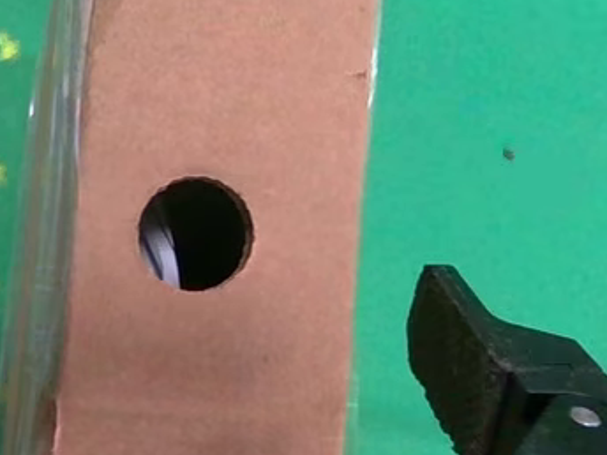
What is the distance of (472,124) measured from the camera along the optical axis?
42.1 centimetres

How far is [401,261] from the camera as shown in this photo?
407 mm

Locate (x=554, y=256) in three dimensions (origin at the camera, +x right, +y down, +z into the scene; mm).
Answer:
(127, 16, 436)

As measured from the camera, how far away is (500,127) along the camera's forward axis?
1.399 ft

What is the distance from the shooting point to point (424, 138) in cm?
41.2

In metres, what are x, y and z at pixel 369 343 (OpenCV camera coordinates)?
(0.031, 0.058, 0.401)

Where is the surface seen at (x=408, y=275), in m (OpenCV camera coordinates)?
(0.050, 0.025, 0.408)

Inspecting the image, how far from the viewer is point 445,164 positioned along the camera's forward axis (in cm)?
41.6

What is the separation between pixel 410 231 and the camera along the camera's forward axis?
1.341 ft

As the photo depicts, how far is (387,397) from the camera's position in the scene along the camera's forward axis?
0.40 m

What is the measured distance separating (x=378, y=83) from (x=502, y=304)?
0.13m

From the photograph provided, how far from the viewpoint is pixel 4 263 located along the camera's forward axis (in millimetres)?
341

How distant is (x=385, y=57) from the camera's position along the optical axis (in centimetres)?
40.6
